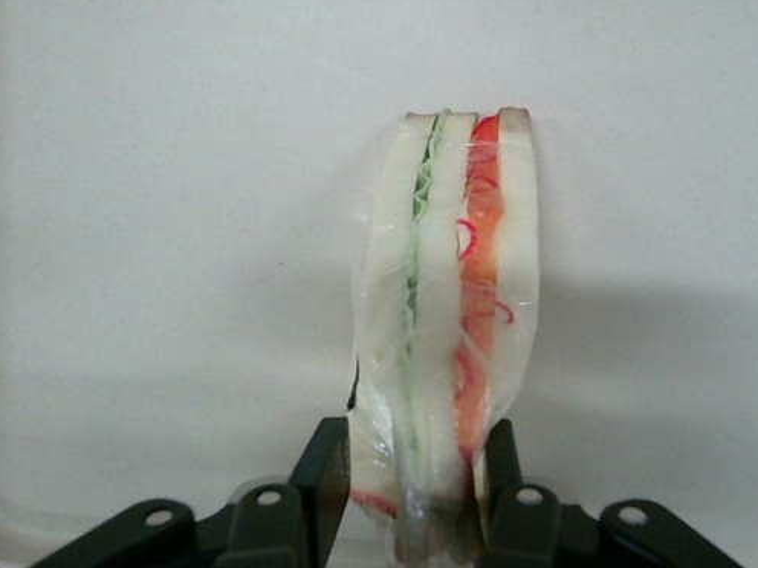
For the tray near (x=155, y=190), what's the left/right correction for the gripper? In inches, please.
Left 4.0 in
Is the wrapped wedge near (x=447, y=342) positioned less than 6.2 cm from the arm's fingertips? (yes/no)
Yes
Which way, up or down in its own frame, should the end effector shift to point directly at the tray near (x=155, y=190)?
Up
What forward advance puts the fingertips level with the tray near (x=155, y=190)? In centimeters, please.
7.1 cm
